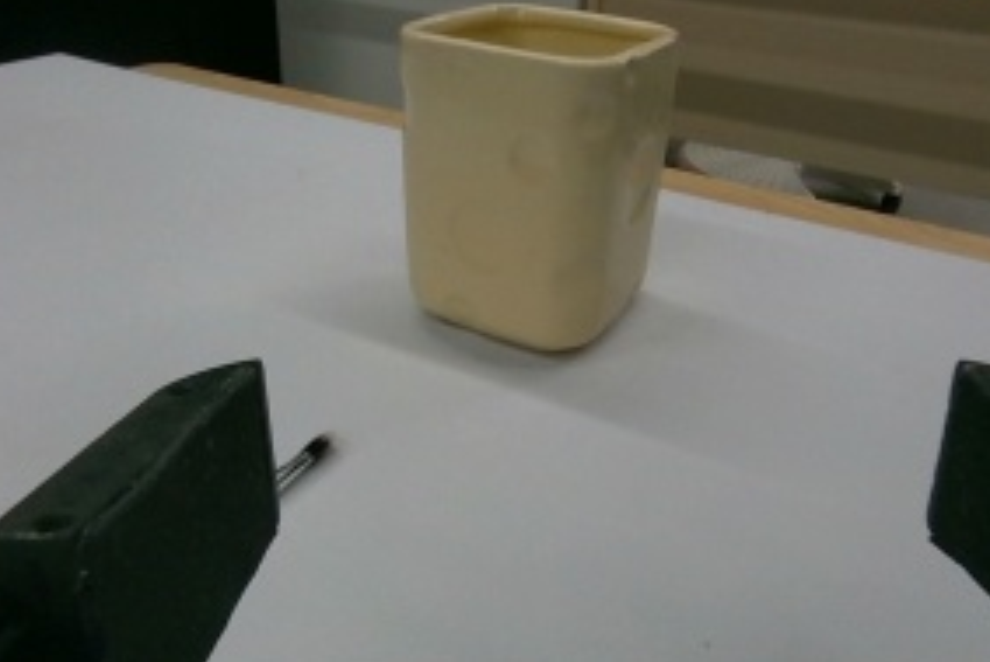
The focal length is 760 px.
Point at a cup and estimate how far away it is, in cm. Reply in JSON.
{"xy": [536, 85], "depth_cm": 23.1}
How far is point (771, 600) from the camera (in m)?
0.195
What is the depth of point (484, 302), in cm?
28.1
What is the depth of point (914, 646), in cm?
18.4
